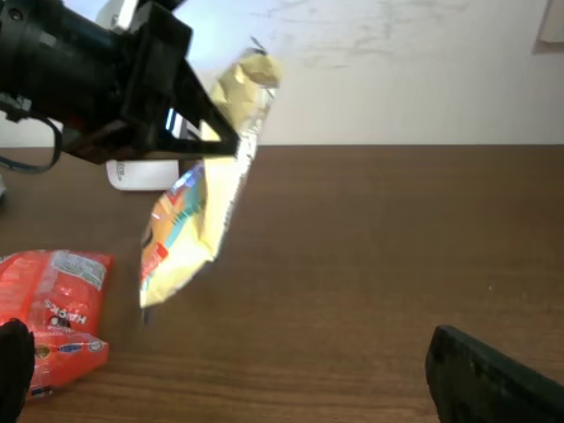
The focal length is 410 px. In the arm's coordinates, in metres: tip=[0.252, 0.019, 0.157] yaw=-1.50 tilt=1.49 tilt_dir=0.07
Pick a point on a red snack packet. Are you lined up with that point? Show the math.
Red snack packet: pixel (44, 283)
Going straight down, the gripper lands: below the image
Gap right in the image ≈ -0.145 m
Gap up in the image ≈ 0.169 m
Image right, in the arm's axes = (cos(yaw), sin(yaw)) = (cos(-1.50), sin(-1.50)) = (0.071, -0.997)
Image up, in the arm's axes = (-sin(yaw), cos(yaw)) = (0.997, 0.071)
Move = gap right · image right + gap up · image up = -0.145 · (0.071, -0.997) + 0.169 · (0.997, 0.071) = (0.158, 0.157) m
Goal = tip + move = (0.252, 0.019) + (0.158, 0.157) = (0.410, 0.176) m
Distance to move = √(0.158² + 0.157²) = 0.223 m
Lined up (within 0.02 m)? 0.223 ≥ 0.02, so no
